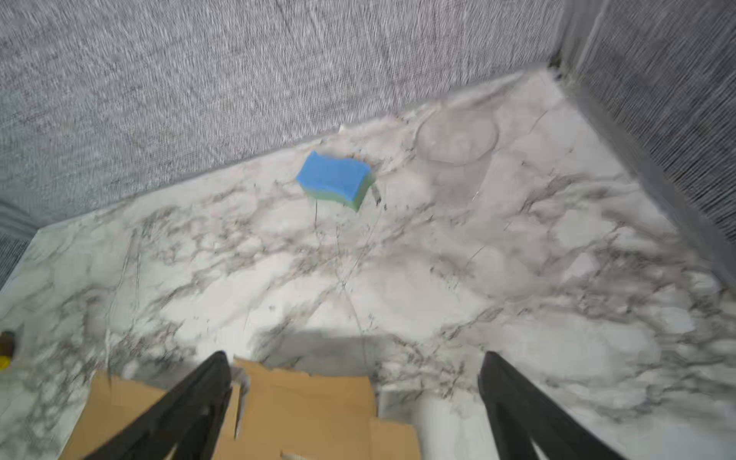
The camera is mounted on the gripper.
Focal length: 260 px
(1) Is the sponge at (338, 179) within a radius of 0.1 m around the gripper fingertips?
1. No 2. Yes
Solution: 1
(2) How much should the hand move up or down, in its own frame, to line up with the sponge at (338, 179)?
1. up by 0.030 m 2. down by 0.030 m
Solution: 2
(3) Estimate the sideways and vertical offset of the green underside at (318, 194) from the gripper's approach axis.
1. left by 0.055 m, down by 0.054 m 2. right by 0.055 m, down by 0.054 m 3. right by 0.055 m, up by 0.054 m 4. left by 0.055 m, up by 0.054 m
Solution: 1
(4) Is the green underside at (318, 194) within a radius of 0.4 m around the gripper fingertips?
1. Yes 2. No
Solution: 1
